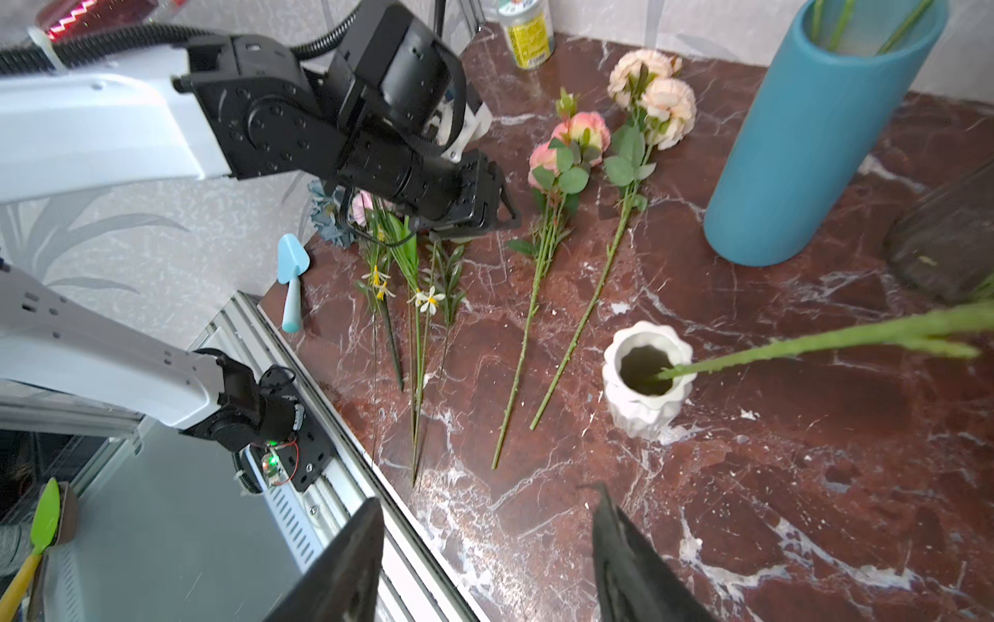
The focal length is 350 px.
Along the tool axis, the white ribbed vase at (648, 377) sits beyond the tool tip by 5.7 inches.
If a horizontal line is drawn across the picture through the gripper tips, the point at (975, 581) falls below it.
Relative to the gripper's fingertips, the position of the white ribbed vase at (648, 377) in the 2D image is higher.
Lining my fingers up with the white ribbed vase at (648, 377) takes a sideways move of 4.5 inches to the right.
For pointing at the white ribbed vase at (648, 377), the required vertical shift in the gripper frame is down.
